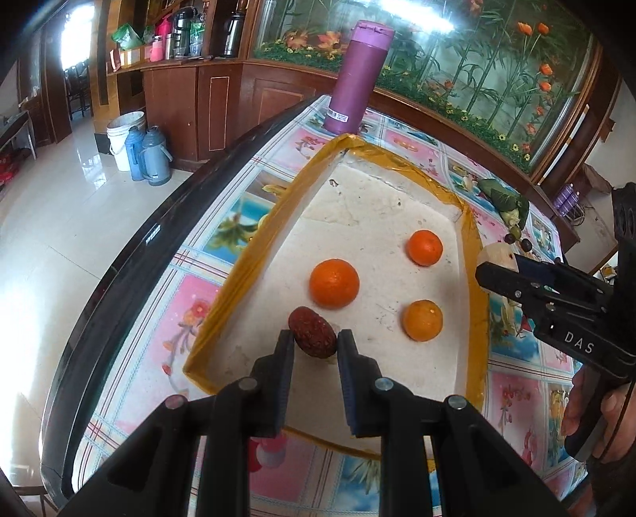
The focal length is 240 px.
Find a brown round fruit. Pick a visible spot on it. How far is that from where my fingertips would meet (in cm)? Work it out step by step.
Where the fingertips would meet: pixel (313, 337), depth ≈ 13.1 cm
Brown round fruit: pixel (314, 334), depth ≈ 12.1 cm
Ahead = object depth - fingertip depth = 12.1 - 13.1 = -1.0 cm
Right of the fingertips ≈ 0.0 cm
Down from the fingertips ≈ -0.4 cm
Total distance = √(ahead² + right² + down²) = √((-1.0)² + 0.0² + (-0.4)²) = 1.1 cm
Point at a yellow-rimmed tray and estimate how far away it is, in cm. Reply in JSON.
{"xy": [354, 205], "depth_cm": 25.3}
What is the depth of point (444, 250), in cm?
25.3
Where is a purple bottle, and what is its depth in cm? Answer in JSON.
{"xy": [348, 112], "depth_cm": 33.6}
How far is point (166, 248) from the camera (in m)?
0.173
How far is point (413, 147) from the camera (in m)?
0.421
